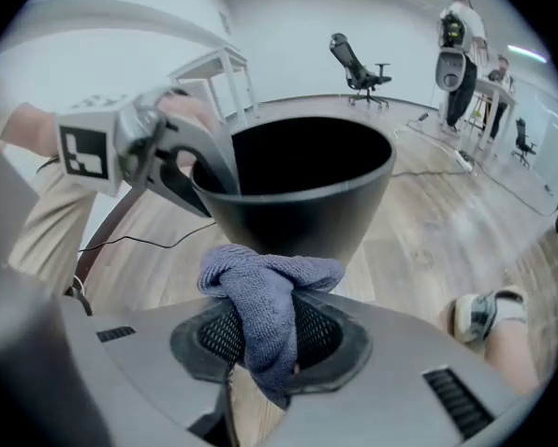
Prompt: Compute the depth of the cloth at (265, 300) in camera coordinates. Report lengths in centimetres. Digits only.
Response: 7.2

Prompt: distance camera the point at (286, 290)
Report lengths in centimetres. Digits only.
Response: 8.3

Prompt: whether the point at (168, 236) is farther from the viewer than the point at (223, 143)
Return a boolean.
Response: true

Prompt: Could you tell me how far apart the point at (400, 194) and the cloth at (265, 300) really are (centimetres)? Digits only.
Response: 54.7

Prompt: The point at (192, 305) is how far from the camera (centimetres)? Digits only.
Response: 6.8

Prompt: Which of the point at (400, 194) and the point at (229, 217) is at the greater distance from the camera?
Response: point at (400, 194)

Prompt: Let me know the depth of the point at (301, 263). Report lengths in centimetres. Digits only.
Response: 9.1

